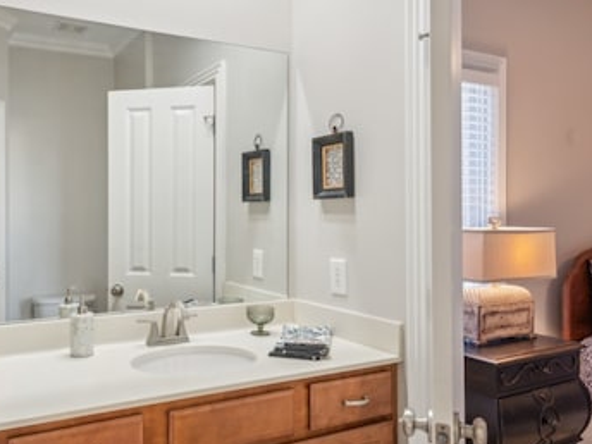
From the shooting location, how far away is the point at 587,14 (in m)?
3.55

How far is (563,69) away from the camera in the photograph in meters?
3.41

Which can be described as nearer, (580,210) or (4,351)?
(4,351)

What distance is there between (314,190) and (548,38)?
79.1 inches

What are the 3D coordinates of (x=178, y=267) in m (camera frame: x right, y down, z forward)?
(-0.46, 0.18, 2.01)

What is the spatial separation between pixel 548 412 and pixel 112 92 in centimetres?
203

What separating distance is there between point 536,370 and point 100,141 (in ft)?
6.03

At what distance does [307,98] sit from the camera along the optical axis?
218 cm

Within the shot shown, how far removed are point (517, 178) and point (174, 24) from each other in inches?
82.2

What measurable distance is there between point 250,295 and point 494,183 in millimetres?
1572

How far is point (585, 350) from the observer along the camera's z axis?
10.6 ft

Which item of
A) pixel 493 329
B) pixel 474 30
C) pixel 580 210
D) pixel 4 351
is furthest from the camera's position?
pixel 580 210

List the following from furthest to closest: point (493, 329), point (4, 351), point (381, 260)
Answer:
point (493, 329), point (381, 260), point (4, 351)

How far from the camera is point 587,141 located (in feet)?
11.6

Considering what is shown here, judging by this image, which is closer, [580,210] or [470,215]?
[470,215]

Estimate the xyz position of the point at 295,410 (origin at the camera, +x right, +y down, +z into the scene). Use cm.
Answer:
(-1, 55, 158)

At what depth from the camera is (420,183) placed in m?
1.74

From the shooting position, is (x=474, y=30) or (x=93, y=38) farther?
(x=474, y=30)

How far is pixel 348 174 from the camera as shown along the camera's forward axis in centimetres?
196

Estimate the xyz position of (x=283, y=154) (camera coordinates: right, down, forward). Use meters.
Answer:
(-0.07, -0.28, 2.24)

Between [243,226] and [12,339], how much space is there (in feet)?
3.19

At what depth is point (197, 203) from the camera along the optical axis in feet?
6.73

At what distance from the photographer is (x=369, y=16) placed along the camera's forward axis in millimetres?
1913
